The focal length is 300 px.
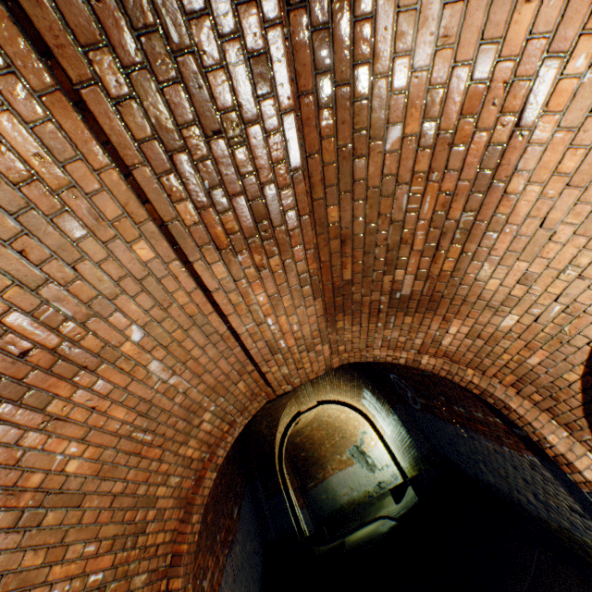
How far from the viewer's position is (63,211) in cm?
133

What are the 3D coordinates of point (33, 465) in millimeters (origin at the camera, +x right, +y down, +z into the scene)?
(-1465, 948, 1653)

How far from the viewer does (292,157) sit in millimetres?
1577

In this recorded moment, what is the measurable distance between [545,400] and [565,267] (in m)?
1.83

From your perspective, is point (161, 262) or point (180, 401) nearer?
point (161, 262)

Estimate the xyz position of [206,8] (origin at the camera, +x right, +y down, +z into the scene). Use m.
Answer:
(-0.31, -1.01, 1.04)

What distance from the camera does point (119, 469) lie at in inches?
88.7

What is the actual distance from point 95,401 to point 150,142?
5.35 feet

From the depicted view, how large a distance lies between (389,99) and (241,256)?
1.20 metres

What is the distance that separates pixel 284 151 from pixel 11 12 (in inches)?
41.0

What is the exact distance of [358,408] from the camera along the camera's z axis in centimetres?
1303

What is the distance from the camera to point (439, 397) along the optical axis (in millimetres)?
5559

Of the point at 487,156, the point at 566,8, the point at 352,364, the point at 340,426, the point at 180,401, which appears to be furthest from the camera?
the point at 340,426

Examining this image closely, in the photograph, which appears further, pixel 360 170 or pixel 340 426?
pixel 340 426

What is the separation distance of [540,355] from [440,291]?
1112 millimetres

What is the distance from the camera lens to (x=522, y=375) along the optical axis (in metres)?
3.11

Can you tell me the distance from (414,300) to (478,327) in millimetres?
707

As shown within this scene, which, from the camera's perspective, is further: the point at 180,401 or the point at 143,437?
the point at 180,401

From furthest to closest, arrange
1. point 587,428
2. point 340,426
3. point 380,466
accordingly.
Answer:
1. point 340,426
2. point 380,466
3. point 587,428

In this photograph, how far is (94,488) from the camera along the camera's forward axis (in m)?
2.07

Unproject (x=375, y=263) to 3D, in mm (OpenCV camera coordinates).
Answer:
(681, -283, 2549)

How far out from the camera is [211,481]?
3514 mm

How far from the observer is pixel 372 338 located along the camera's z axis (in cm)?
368
